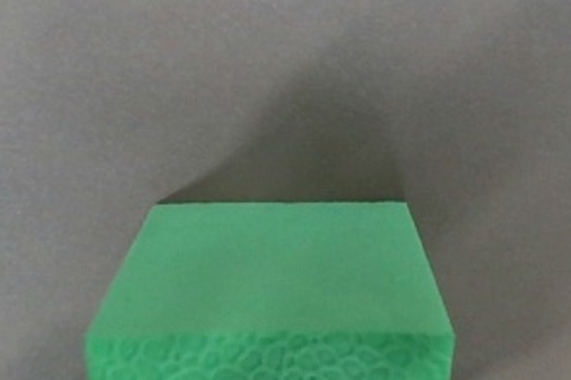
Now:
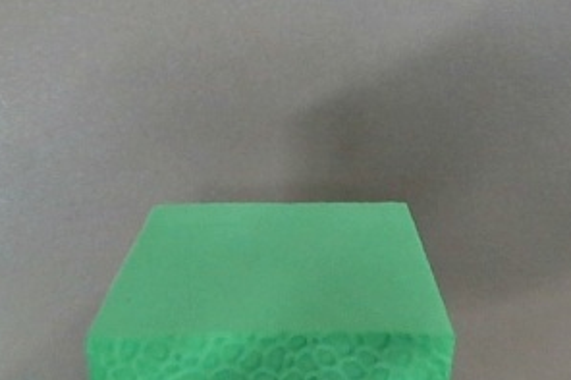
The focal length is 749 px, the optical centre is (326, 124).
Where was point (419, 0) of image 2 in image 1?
[168, 19]
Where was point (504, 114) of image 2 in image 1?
[297, 147]
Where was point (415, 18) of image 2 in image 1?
[167, 41]
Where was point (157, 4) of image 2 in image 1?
out of view
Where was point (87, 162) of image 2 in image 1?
out of view
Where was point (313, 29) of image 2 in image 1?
[42, 70]
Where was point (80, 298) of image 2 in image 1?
out of view
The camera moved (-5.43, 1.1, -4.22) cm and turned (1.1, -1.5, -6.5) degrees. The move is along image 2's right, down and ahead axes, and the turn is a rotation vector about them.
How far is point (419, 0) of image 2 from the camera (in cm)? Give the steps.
Same point in image 1: (168, 19)
Lens distortion: small
Corrected for the turn = (168, 19) rotated by (-1.1, 1.5, 6.5) degrees = (201, 18)
Disparity in x = 201 - 419 = -218 px
Pixels from centre = 201 - 326 = -125 px
Depth = (focal length · move right - pixels from centre · move ahead) / disparity = (749 · (-5.43) - (-125) · (-4.22)) / (-218) = (-4067.07 - 527.5) / (-218) = -4594.57 / (-218) = 21.1 cm
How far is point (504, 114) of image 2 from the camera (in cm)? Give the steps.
Same point in image 1: (297, 147)
Lens distortion: small
Corrected for the turn = (297, 147) rotated by (-1.1, 1.5, 6.5) degrees = (313, 159)
Disparity in x = 313 - 504 = -191 px
Pixels from centre = 313 - 326 = -13 px
Depth = (focal length · move right - pixels from centre · move ahead) / disparity = (749 · (-5.43) - (-13) · (-4.22)) / (-191) = (-4067.07 - 54.86) / (-191) = -4121.93 / (-191) = 21.6 cm
